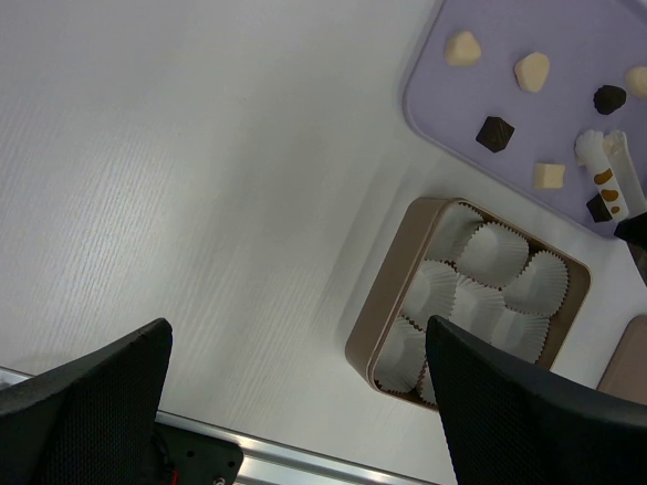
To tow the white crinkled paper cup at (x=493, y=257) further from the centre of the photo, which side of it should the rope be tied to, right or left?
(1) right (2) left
(1)
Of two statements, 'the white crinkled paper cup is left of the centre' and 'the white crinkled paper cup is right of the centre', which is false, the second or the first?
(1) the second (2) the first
(2)
